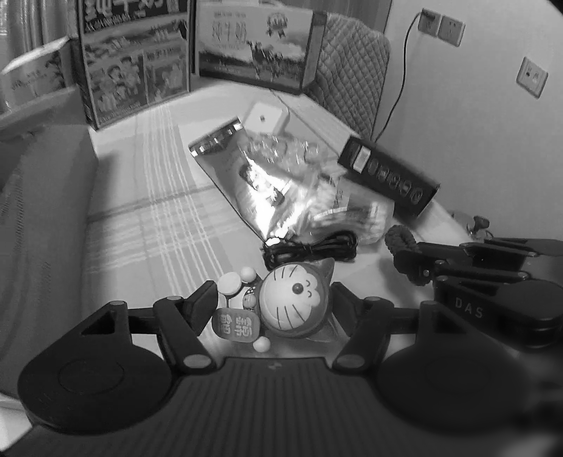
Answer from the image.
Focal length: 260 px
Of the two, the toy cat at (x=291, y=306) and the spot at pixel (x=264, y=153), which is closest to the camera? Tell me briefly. The closer one is the toy cat at (x=291, y=306).
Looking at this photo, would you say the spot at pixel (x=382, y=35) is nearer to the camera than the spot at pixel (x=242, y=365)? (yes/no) No.
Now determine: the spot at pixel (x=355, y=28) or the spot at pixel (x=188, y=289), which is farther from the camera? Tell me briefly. The spot at pixel (x=355, y=28) is farther.
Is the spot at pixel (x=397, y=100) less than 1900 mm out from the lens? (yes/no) Yes.
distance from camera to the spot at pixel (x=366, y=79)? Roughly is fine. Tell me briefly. Maybe 779 mm.
